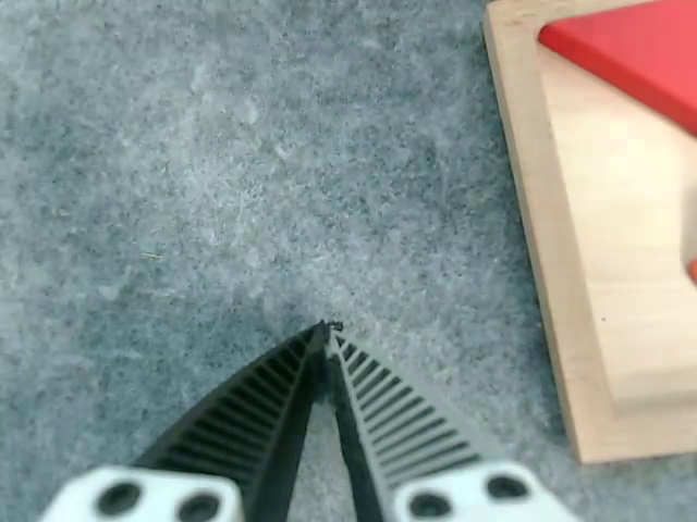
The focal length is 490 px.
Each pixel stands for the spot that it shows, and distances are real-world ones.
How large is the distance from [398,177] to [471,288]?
0.04 m

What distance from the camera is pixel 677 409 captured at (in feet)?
0.38

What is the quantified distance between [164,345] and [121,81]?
3.21 inches

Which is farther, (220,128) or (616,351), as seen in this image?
(220,128)

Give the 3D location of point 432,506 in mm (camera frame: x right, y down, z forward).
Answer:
(11, 33, 67)

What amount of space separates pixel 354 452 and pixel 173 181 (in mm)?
96

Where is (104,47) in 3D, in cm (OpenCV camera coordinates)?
(-7.6, -6.6, 15.3)

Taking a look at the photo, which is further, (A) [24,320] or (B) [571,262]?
(A) [24,320]

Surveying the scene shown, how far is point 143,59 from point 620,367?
0.16m

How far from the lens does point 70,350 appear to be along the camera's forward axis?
5.64 inches

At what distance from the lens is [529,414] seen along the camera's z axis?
0.13 metres

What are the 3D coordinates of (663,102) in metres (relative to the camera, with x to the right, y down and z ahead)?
(0.080, -0.040, 0.124)

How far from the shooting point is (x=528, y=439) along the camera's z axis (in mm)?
126

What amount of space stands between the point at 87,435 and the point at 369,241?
9.7 cm

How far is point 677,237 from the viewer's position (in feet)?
0.41

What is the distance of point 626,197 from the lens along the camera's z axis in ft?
0.42

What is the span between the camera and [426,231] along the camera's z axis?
0.14 meters

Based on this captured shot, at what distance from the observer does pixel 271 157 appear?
142mm

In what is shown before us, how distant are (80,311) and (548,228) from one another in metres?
0.13

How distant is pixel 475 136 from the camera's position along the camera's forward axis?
136 millimetres
